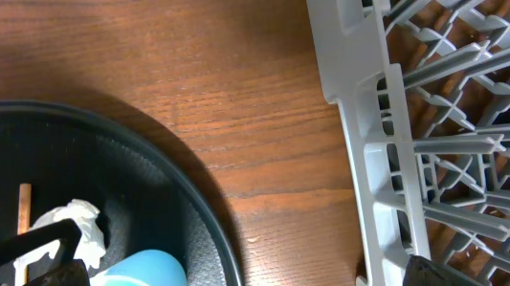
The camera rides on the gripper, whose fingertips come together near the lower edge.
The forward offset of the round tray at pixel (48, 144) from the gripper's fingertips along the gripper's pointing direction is 17.3 cm.
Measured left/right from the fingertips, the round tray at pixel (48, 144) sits 16.8 cm to the left.
